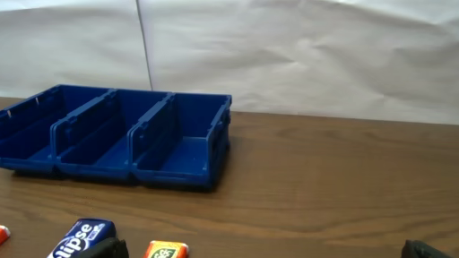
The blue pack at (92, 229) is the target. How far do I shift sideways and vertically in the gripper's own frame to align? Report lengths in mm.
Left 177 mm, down 133 mm

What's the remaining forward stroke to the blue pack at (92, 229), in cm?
14.2 cm

